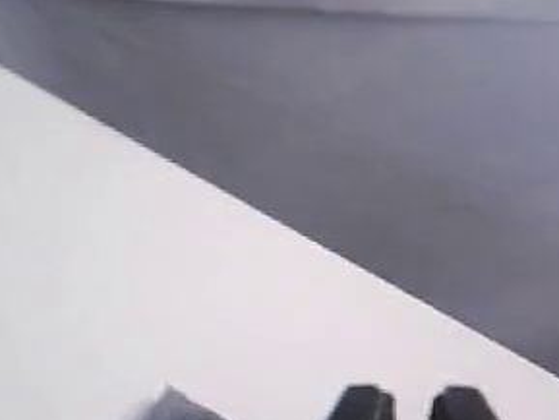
[request] Depth of the point at <186, 107> from the viewer, in centimetres?
[reply] 143.7
[request] So is the point at <8, 362> further from the camera than 90cm, would you say?
[reply] No.
[request] what is distance between the point at <186, 107> and the point at <215, 395>
Answer in centimetres.
[reply] 80.2
[request] Guess how far the point at <144, 184> is from the lens. Answer in centimetres.
[reply] 87.4
[request] The point at <144, 184> to the point at <53, 186>, how far, in centimetres?
[reply] 7.8
[request] Which is closer to where the photo was taken from, the point at <122, 401> or the point at <223, 0>?
[reply] point at <122, 401>
